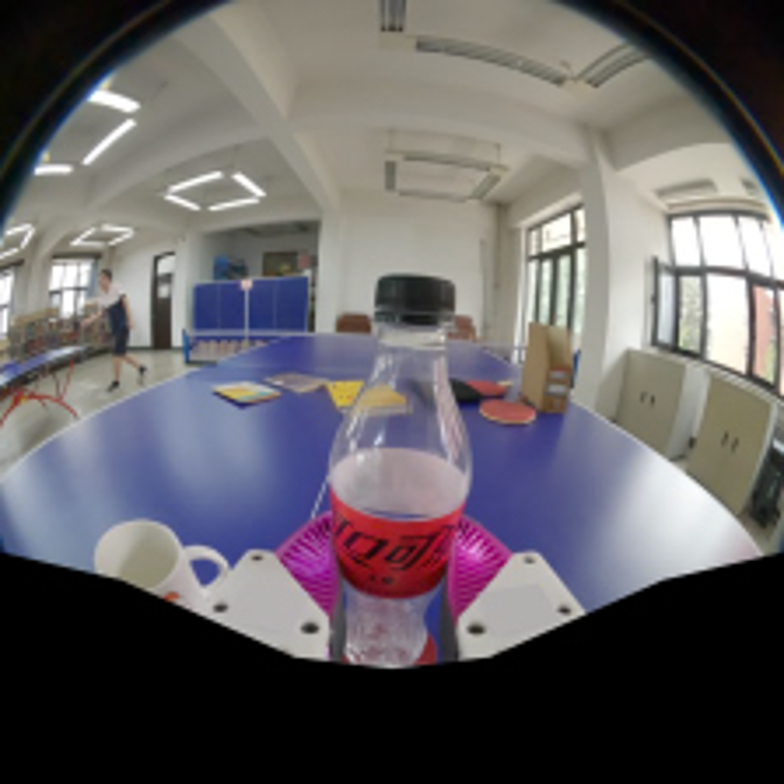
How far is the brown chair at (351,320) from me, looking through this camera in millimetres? Its depth is about 5924 mm.
